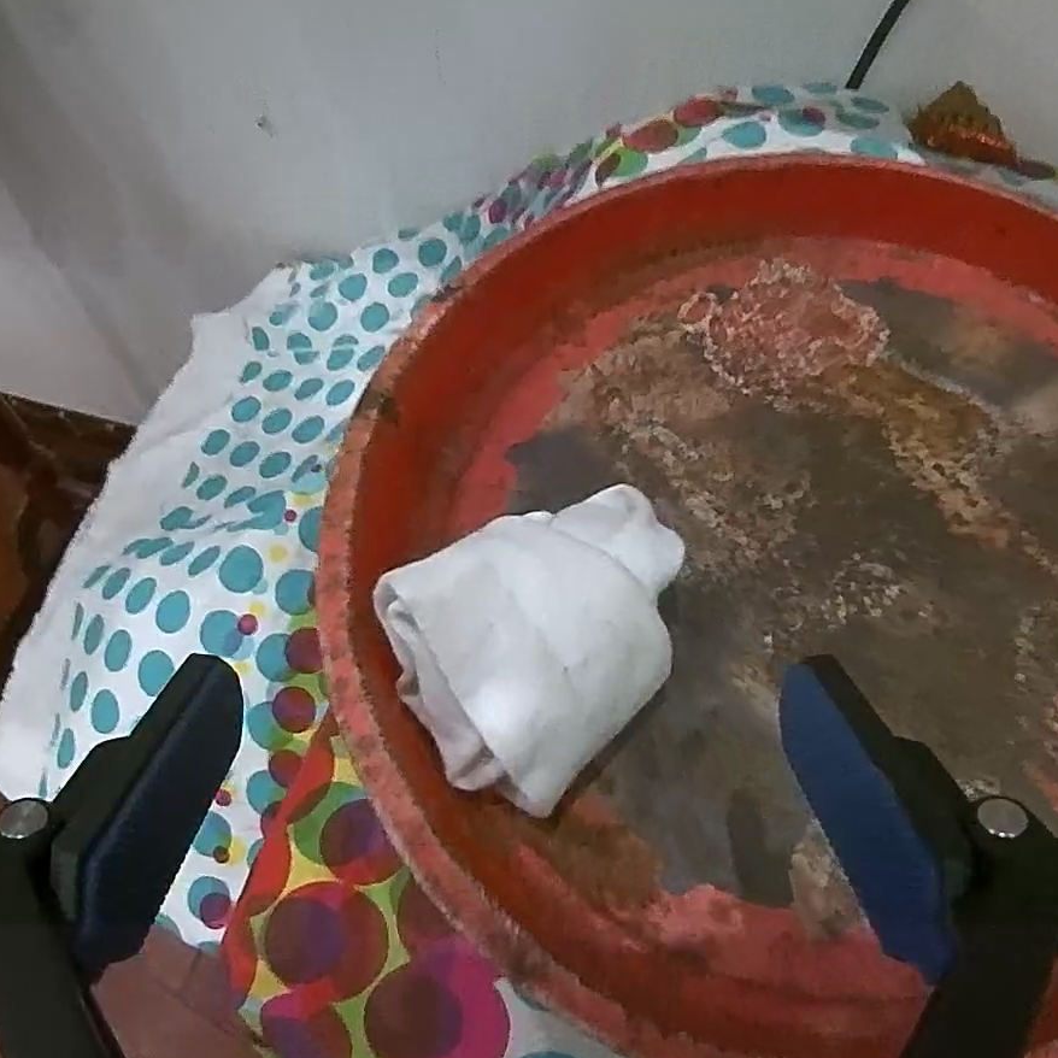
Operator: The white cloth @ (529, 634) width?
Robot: 0.062 metres.
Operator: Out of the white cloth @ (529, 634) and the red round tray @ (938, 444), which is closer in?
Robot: The white cloth.
